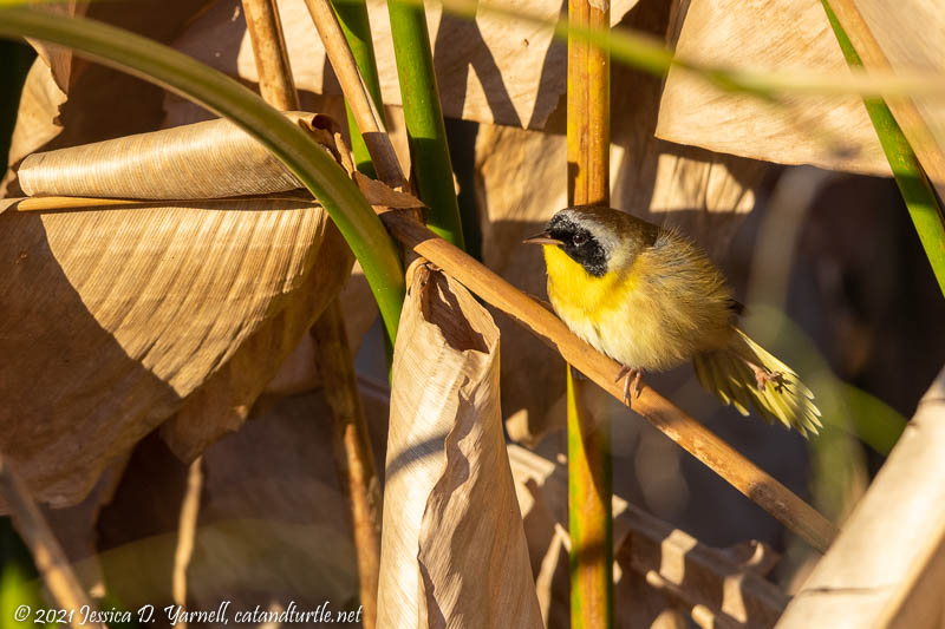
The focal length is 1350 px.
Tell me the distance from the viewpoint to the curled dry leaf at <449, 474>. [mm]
Maybe 434 millimetres.

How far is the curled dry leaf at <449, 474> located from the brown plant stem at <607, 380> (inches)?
It comes to 2.8 inches.

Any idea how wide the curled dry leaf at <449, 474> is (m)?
Around 0.040 metres across.

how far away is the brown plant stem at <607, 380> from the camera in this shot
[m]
Approximately 0.468 metres.

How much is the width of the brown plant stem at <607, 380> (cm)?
Around 1.0 centimetres, I'd say.

